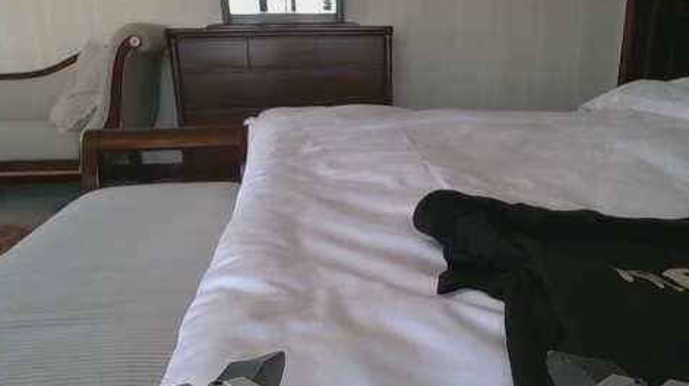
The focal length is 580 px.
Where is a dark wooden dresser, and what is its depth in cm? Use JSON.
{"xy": [231, 70], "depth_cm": 299.0}
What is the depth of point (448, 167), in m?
0.930
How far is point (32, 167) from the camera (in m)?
2.814
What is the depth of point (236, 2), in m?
3.280
